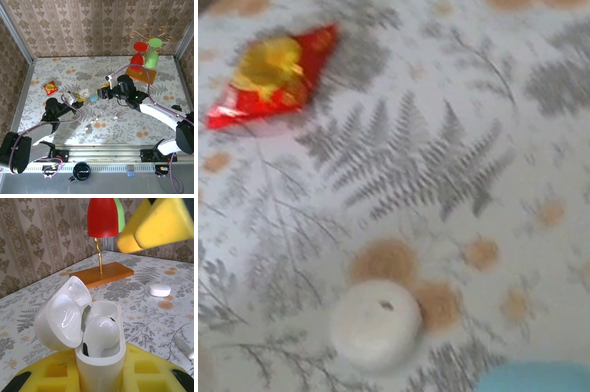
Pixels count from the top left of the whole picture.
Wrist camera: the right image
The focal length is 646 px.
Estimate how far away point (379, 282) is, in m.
0.344
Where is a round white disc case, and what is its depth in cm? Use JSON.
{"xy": [376, 320], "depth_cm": 33.0}
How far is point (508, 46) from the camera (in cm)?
44.1
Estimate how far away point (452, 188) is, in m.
0.388
